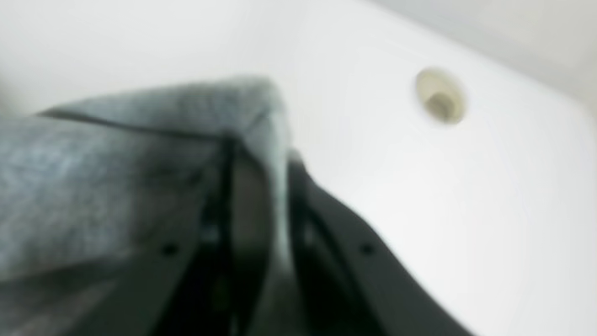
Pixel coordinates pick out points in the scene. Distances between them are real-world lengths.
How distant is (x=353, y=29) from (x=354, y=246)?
0.434 metres

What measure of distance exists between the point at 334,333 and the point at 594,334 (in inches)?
18.82

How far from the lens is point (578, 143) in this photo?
552mm

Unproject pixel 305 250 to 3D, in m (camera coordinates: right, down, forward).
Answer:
(0.001, 0.017, 0.095)

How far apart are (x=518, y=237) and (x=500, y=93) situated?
0.552ft

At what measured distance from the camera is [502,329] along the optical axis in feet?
1.352

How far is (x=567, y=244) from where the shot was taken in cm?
48.2

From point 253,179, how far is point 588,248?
50.3 centimetres

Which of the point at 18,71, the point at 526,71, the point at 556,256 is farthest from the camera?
the point at 526,71

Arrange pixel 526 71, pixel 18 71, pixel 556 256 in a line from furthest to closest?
pixel 526 71, pixel 556 256, pixel 18 71

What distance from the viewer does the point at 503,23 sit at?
612mm

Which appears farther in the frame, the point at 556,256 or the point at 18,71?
the point at 556,256

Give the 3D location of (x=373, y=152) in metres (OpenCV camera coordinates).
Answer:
(0.068, -0.013, 0.434)

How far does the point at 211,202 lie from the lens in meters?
0.098

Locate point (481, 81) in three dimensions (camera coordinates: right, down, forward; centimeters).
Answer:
(20.0, -9.4, 53.0)

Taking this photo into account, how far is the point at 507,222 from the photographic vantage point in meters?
0.463

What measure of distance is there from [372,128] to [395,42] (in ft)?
0.372

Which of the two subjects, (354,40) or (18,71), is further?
(354,40)

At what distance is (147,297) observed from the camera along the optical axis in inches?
2.75

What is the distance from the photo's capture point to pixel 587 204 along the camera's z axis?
0.516 metres

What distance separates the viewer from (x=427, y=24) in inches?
24.78

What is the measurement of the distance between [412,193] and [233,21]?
8.98 inches

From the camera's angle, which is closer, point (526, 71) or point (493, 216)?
point (493, 216)
